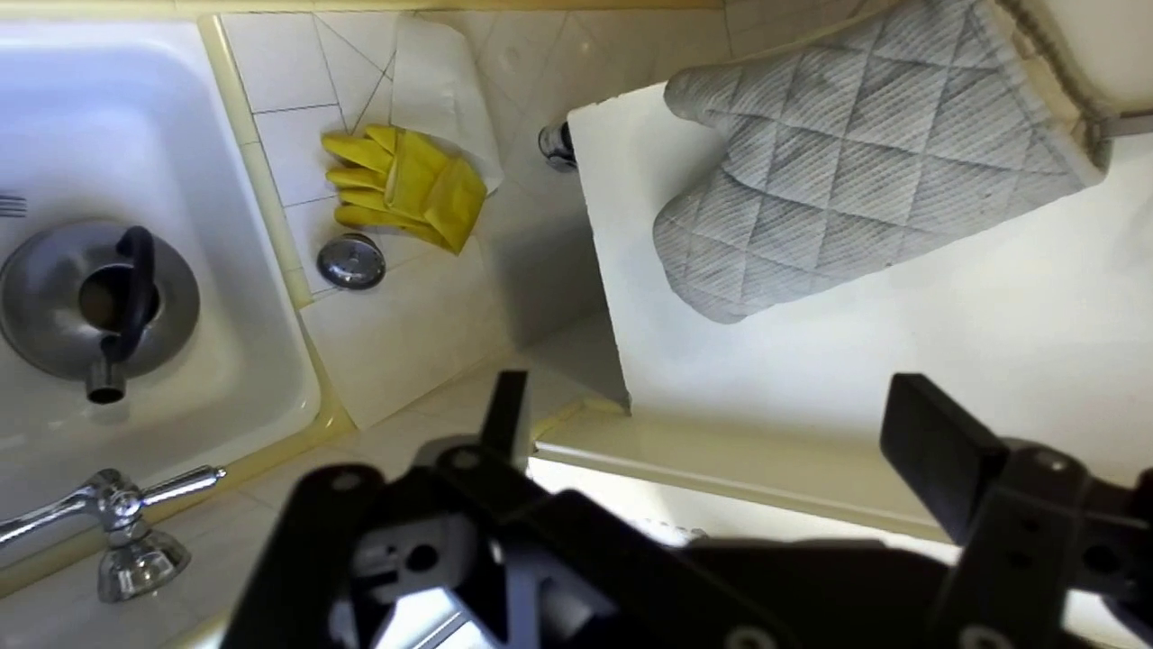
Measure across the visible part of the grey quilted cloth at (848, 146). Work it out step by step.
Physical size ≈ 26.7 cm
Endpoints: (659, 215), (1027, 82)
Apparent size = √((1027 - 659)² + (215 - 82)²) = 391 px
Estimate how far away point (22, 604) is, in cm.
60.7
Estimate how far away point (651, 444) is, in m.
0.650
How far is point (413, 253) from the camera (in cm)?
90.7
